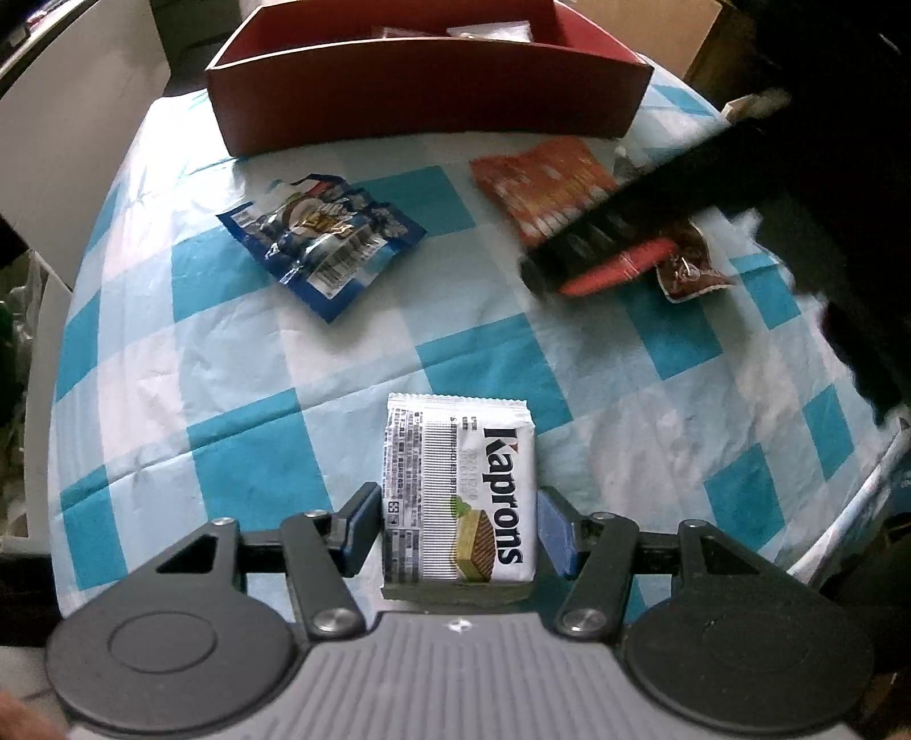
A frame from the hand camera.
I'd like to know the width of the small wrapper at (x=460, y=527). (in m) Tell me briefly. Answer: Close to 0.051 m.
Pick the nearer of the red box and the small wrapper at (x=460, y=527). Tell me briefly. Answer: Going with the small wrapper.
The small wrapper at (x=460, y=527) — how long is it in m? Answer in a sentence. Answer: I'd say 0.072 m.
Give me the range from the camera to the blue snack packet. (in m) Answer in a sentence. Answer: The depth is 0.183 m.
